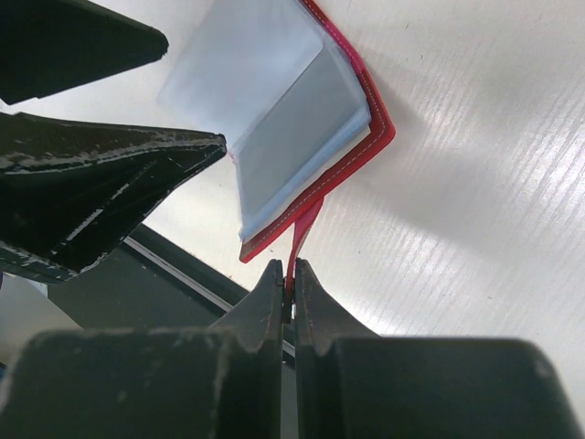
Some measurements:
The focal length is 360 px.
Input: What's the camera's distance to the surface at (x=514, y=140)? Give it in centimeters.
Output: 16.6
Input: Find the distance between the surface at (x=196, y=128) and the surface at (x=476, y=211). Give it in centimeters.
Output: 18.5
Input: Depth estimate for the surface at (x=493, y=169), please. Give it in centimeters.
Output: 17.3
Input: Between the surface at (x=476, y=211) and the surface at (x=196, y=128), which is nearer the lens?
Output: surface at (x=476, y=211)
Input: Could you work out the distance between the surface at (x=493, y=169) and the surface at (x=234, y=165)? Give it in centimeters.
Output: 15.6
Input: What's the camera depth reading for the surface at (x=53, y=73)? Give it in centimeters.
Output: 15.8
Input: Tell me the distance between the surface at (x=100, y=75) and the surface at (x=514, y=140). Give it in centimeters.
Output: 20.0
Input: Tell me the distance from the viewpoint to the surface at (x=234, y=165). Give it in centimeters.
Output: 24.4
